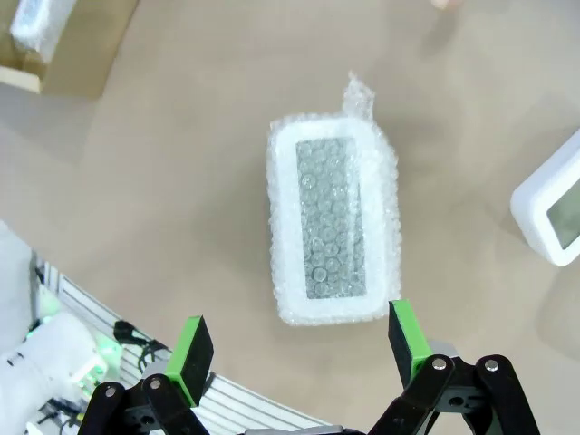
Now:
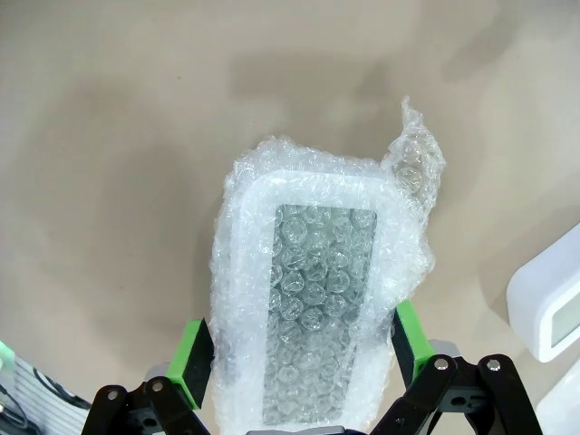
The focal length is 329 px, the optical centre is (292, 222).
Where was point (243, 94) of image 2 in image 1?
[278, 100]
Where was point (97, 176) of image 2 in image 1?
[198, 164]
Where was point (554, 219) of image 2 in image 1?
[535, 141]
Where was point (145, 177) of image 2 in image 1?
[228, 159]
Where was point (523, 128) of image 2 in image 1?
[474, 75]
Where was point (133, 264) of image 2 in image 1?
[224, 219]
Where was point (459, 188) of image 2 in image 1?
[434, 129]
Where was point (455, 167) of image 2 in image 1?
[425, 114]
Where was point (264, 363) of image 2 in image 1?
[300, 240]
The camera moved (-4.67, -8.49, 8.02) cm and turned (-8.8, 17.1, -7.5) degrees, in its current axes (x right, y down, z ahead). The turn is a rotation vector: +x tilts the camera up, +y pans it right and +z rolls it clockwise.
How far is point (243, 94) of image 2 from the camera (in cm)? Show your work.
Match in image 1: (278, 100)
Lens distortion: too large to triangulate
Depth by eye ~ 15.3 cm
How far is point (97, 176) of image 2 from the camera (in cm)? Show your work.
Match in image 1: (198, 164)
Lens distortion: too large to triangulate
Depth by eye ~ 16.1 cm
